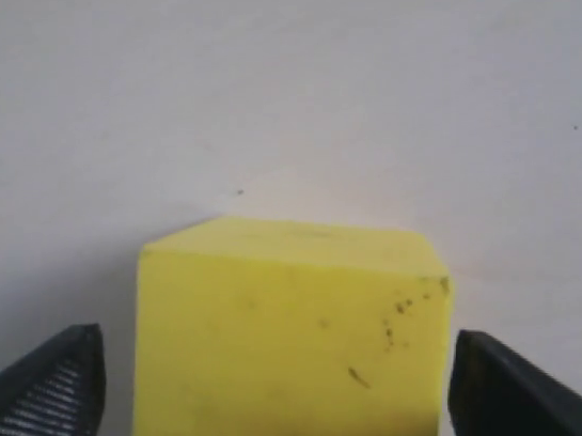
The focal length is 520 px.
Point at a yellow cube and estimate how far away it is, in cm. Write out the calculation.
Location: (293, 338)
Edges: (137, 360), (442, 370)
Apparent size = √((442 - 137)² + (370 - 360)²) = 305 px
Physical size ≈ 5.6 cm
Distance = focal length · physical size / apparent size = 520 · 5.6 / 305 = 9.5 cm
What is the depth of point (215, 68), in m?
0.15
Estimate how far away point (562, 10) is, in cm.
13.5
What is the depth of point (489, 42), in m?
0.14
